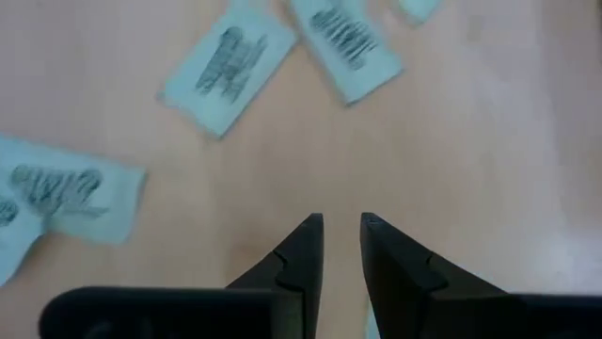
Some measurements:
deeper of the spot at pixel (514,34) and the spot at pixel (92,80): spot at pixel (514,34)
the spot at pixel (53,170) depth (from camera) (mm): 131
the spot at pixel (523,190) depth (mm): 170
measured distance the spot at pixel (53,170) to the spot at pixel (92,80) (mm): 43
